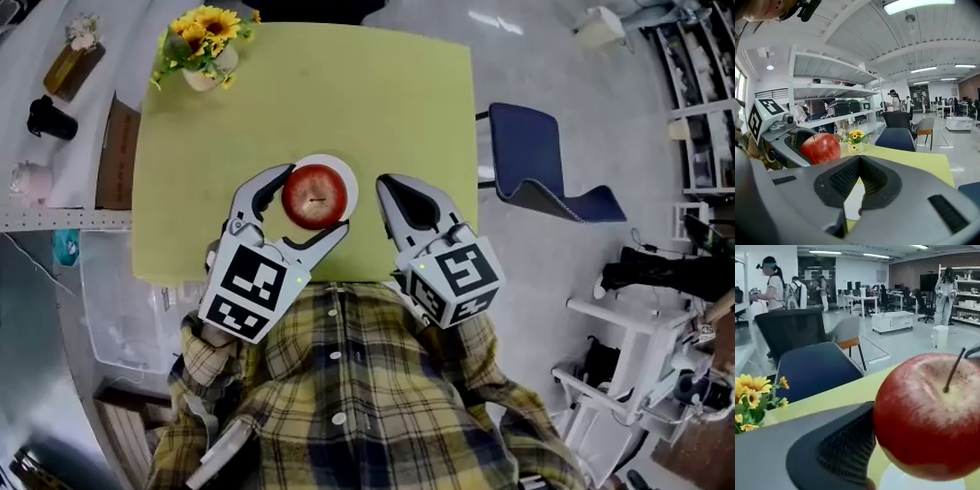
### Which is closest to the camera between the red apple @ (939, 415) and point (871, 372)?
Going with the red apple @ (939, 415).

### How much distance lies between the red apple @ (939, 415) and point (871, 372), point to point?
Somewhere around 2.11 m.

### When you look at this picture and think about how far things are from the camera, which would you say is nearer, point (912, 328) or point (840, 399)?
point (840, 399)

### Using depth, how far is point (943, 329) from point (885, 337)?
About 1.39 m, straight-line.

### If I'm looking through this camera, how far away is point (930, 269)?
Roughly 4.30 m from the viewpoint.

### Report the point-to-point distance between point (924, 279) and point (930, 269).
That's roughly 0.53 m.

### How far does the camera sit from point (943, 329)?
Roughly 2.28 m from the viewpoint.

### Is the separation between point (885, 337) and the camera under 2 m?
No.

